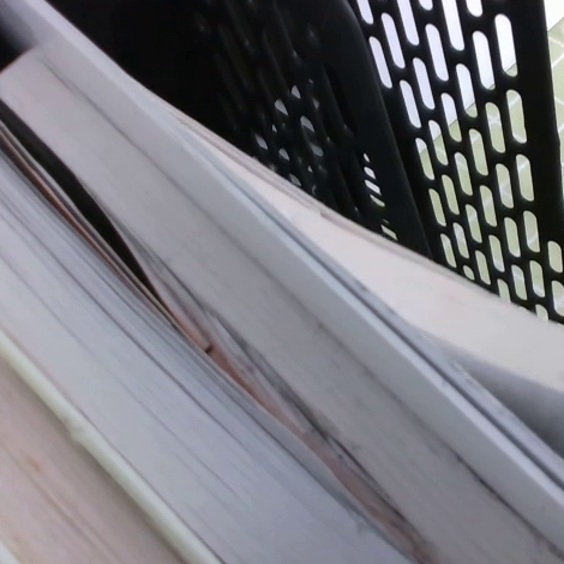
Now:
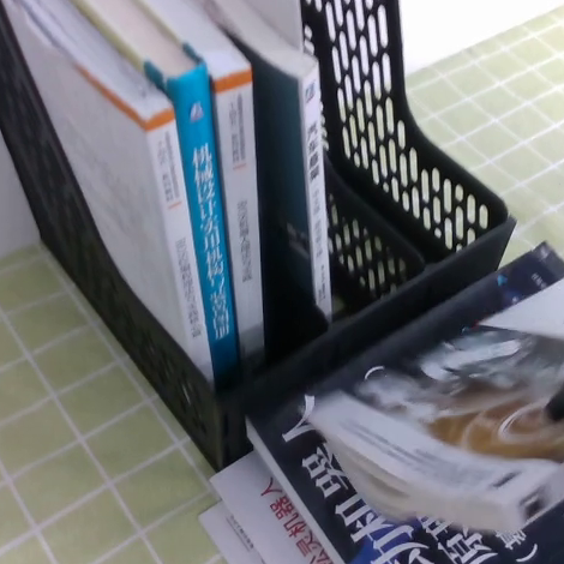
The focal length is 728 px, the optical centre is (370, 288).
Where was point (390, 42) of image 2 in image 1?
[531, 138]
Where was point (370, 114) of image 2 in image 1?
[491, 226]
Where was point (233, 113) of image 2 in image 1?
out of view
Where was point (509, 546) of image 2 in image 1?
out of view
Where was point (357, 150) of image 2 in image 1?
[473, 268]
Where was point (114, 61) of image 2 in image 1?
out of view
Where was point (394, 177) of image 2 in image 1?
[539, 303]
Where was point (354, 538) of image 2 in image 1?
out of view
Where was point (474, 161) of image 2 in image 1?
out of view
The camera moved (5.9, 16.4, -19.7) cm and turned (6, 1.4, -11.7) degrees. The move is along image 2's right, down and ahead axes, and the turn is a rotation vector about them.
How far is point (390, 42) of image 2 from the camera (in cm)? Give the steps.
In image 1: (531, 138)
Lens distortion: small
Corrected for the turn = (531, 138) rotated by (-6, -1.4, 11.7) degrees = (529, 249)
Shift in y = 249 - 42 = 207 px
Pixels from centre = 249 - 288 = -39 px
Depth = (focal length · move down - pixels from centre · move ahead) / shift = (728 · 16.4 - (-39) · (-19.7)) / 207 = (11939.2 - 768.3) / 207 = 11170.9 / 207 = 54.0 cm
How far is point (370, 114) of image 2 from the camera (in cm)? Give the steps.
In image 1: (491, 226)
Lens distortion: small
Corrected for the turn = (491, 226) rotated by (-6, -1.4, 11.7) degrees = (475, 326)
Shift in y = 326 - 114 = 212 px
Pixels from centre = 326 - 288 = 38 px
Depth = (focal length · move down - pixels from centre · move ahead) / shift = (728 · 16.4 - 38 · (-19.7)) / 212 = (11939.2 - (-748.6)) / 212 = 12687.8 / 212 = 59.8 cm
